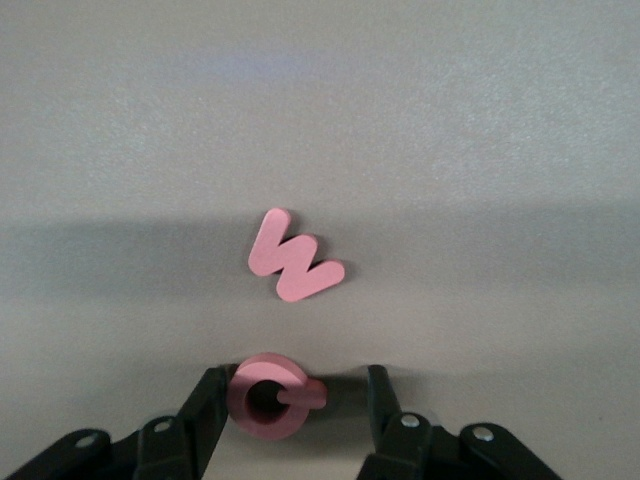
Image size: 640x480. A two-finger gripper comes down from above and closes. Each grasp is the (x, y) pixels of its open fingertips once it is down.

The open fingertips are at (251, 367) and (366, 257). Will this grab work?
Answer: No

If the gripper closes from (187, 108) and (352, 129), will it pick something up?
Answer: No

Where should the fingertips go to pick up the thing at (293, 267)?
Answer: [[249, 301], [334, 214]]

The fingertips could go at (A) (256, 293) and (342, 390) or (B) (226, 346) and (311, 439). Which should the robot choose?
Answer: B

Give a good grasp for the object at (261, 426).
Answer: [[206, 453], [343, 331]]

